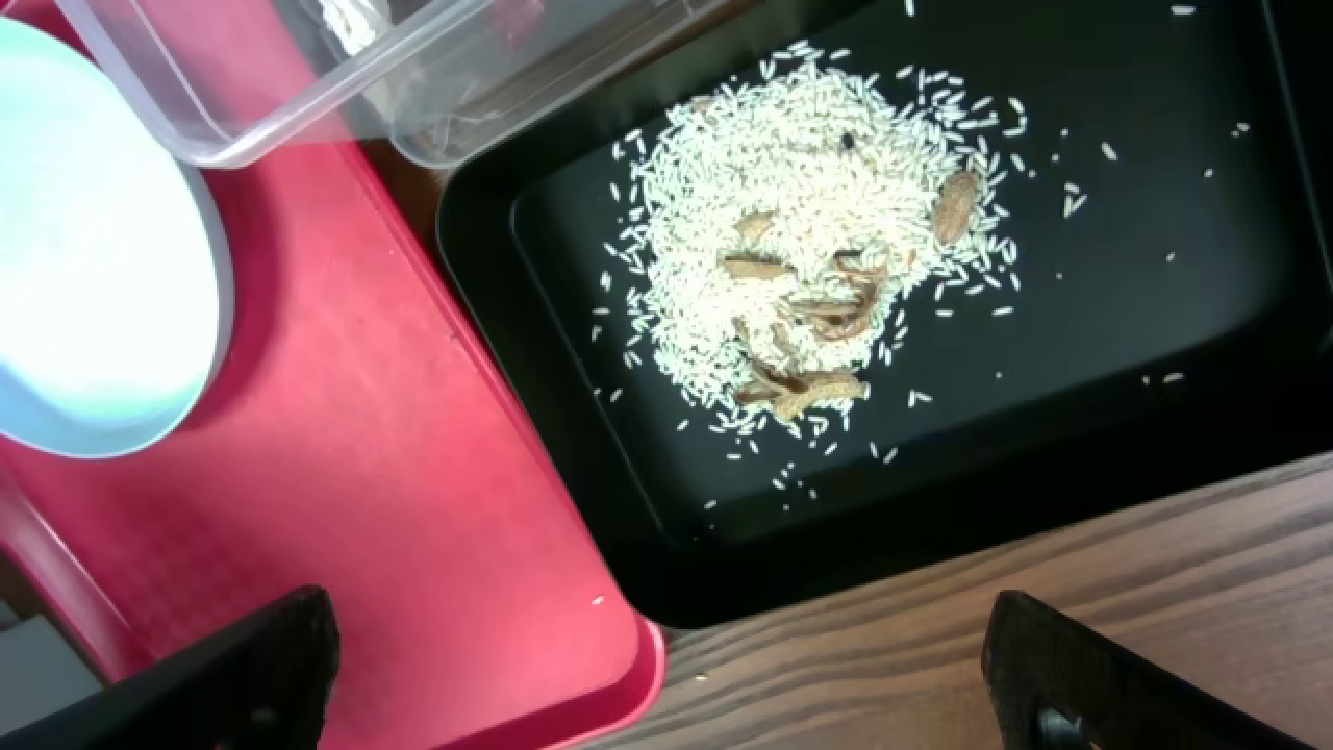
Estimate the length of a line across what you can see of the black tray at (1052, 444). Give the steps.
True size ≈ 26.6 cm
Edge pixels: (508, 378), (1320, 149)
Apparent size = √((1320 - 508)² + (378 - 149)²) = 844 px
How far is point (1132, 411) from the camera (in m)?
0.237
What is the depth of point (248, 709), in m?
0.076
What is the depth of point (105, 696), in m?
0.062
